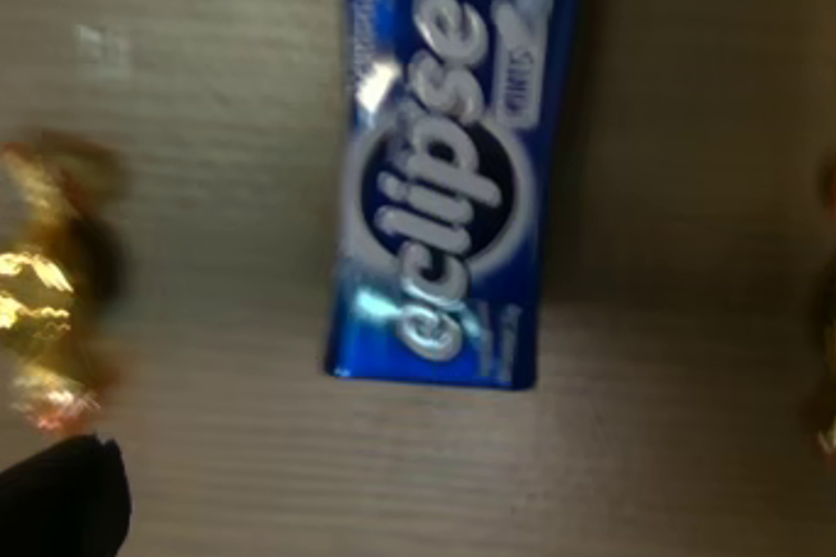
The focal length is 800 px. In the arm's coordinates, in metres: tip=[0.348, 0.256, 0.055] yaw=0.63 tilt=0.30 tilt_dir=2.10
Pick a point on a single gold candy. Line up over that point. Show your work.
Single gold candy: pixel (42, 289)
Going straight down, the gripper lands at: (503, 330)
Error right in the picture ≈ -0.087 m
Error up in the picture ≈ 0.001 m
Picture right, in the arm's axes = (cos(yaw), sin(yaw)) = (cos(0.63), sin(0.63)) = (0.808, 0.589)
Picture up, in the arm's axes = (-sin(yaw), cos(yaw)) = (-0.589, 0.808)
Move = error right · picture right + error up · picture up = -0.087 · (0.808, 0.589) + 0.001 · (-0.589, 0.808) = (-0.071, -0.050) m
Goal = tip + move = (0.348, 0.256) + (-0.071, -0.050) = (0.277, 0.206) m
Distance to move = √((-0.071)² + (-0.050)²) = 0.087 m
Lined up before the move (within 0.02 m)? 0.087 ≥ 0.02, so no
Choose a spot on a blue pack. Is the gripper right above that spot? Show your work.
Blue pack: pixel (455, 191)
Going straight down, the gripper lands at: (503, 330)
Error right in the picture ≈ -0.008 m
Error up in the picture ≈ 0.024 m
Picture right, in the arm's axes = (cos(yaw), sin(yaw)) = (cos(0.63), sin(0.63)) = (0.808, 0.589)
Picture up, in the arm's axes = (-sin(yaw), cos(yaw)) = (-0.589, 0.808)
Move = error right · picture right + error up · picture up = -0.008 · (0.808, 0.589) + 0.024 · (-0.589, 0.808) = (-0.021, 0.015) m
Goal = tip + move = (0.348, 0.256) + (-0.021, 0.015) = (0.327, 0.271) m
Distance to move = √((-0.021)² + 0.015²) = 0.026 m
Lined up (within 0.02 m)? 0.026 ≥ 0.02, so no
